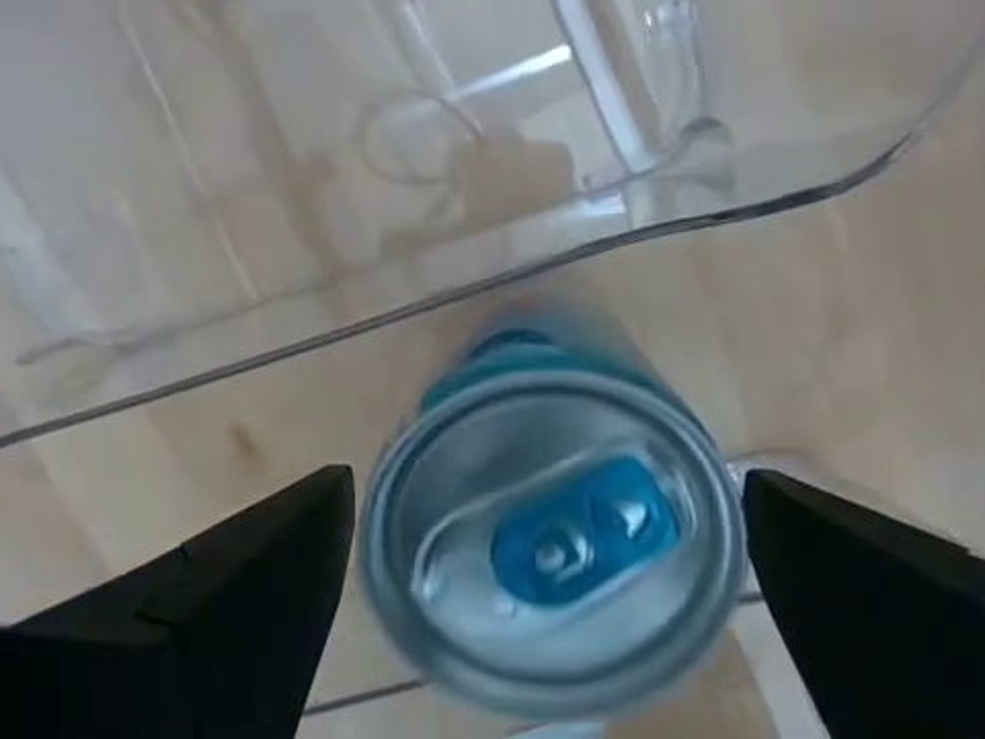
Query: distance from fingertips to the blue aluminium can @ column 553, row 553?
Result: 0.022 meters
